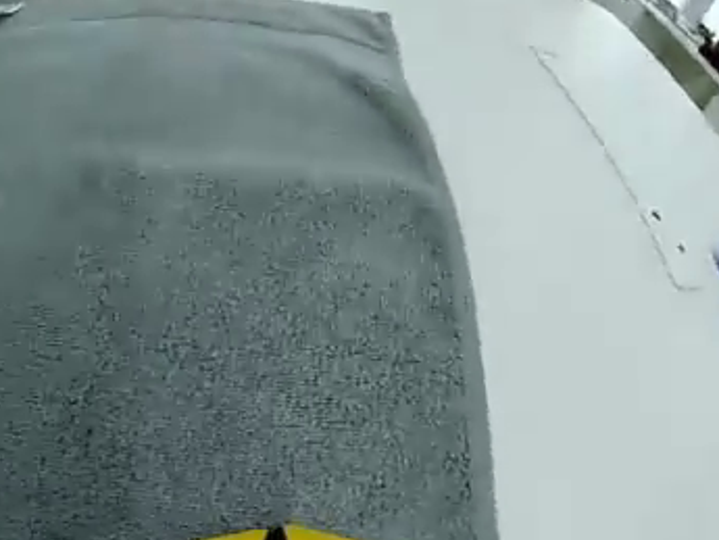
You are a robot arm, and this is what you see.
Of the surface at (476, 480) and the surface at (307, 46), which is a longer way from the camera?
surface at (307, 46)
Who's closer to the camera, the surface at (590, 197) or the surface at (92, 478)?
surface at (92, 478)
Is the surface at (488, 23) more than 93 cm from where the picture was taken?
no
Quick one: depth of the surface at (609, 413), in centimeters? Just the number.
17.7
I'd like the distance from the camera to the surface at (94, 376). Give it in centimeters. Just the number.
11.5
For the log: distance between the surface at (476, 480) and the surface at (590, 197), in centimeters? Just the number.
20.6
